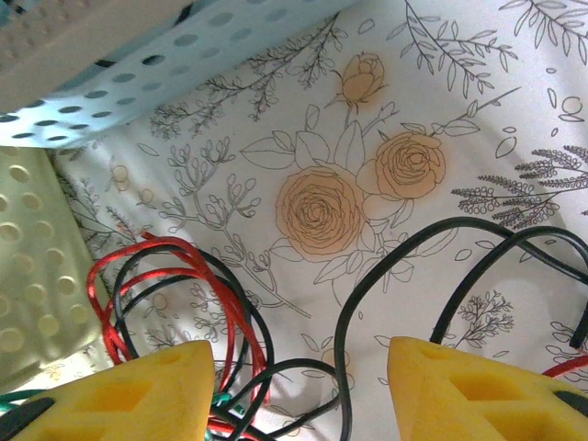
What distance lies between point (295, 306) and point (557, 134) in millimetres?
120

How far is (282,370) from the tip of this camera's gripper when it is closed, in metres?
0.073

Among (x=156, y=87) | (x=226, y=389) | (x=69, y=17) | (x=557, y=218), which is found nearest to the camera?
(x=69, y=17)

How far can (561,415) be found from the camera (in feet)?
0.187

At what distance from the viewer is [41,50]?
0.086 m

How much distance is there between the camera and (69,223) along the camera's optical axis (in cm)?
18.7

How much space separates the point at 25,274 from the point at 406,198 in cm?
16.6

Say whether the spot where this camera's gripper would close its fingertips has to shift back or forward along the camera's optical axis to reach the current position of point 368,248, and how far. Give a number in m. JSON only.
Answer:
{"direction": "forward", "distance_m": 0.055}

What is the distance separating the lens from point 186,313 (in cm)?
18.0

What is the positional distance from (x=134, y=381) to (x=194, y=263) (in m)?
0.094

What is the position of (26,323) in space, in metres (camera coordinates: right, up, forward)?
(-0.112, -0.043, 0.147)

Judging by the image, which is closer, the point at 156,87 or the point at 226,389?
the point at 156,87

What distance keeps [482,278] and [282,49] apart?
123 millimetres

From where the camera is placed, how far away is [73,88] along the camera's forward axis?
4.74 inches

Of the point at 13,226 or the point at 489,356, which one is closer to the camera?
the point at 489,356

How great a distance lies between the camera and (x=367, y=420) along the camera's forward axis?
15.5 cm

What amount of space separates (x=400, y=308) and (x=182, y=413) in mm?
99

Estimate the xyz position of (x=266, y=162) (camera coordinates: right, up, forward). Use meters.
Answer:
(-0.013, 0.026, 0.159)

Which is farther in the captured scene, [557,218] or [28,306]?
[28,306]

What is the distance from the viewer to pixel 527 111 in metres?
0.126

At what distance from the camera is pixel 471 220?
0.133 metres

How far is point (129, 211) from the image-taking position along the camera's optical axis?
0.609 ft

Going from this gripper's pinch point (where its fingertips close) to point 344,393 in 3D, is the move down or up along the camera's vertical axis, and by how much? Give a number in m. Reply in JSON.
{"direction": "down", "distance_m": 0.037}

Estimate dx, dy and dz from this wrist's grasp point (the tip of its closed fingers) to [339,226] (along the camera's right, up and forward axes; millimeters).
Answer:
(17, 33, 58)

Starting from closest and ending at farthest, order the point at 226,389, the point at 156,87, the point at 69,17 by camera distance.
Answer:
the point at 69,17, the point at 156,87, the point at 226,389

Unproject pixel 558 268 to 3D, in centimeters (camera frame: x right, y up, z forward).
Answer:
(9.3, -1.7, 12.6)

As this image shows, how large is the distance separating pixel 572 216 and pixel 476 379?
0.087 meters
